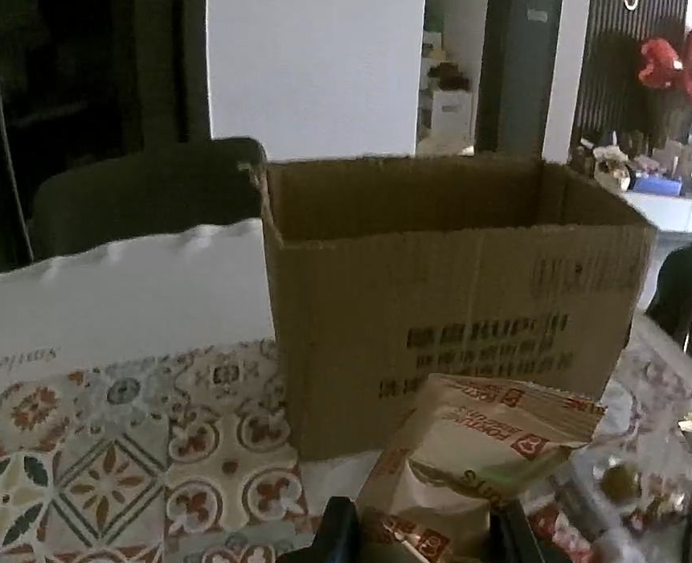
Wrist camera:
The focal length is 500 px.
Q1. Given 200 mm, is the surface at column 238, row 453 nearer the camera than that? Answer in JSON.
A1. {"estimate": false}

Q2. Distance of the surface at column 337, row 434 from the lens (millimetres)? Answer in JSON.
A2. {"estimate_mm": 292}

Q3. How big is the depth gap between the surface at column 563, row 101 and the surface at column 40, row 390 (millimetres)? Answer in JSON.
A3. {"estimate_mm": 1996}

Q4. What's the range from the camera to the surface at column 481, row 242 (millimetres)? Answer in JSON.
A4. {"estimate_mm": 241}

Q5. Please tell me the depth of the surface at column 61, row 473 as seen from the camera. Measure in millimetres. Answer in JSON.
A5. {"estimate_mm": 297}

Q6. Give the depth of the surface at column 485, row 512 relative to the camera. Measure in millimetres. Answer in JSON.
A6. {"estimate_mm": 95}

